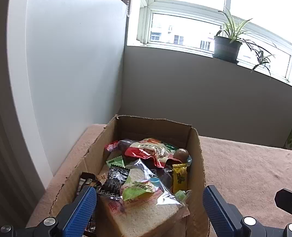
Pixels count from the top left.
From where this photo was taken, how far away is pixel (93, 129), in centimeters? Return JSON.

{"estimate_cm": 42.4}

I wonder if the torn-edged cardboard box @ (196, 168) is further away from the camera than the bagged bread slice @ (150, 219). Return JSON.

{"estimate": true}

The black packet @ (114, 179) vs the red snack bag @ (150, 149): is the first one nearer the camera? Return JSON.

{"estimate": true}

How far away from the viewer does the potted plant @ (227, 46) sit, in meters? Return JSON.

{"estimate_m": 0.695}

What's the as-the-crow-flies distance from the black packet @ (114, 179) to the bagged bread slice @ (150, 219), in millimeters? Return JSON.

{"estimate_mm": 68}

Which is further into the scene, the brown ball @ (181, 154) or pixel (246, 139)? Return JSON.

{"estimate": "pixel (246, 139)"}

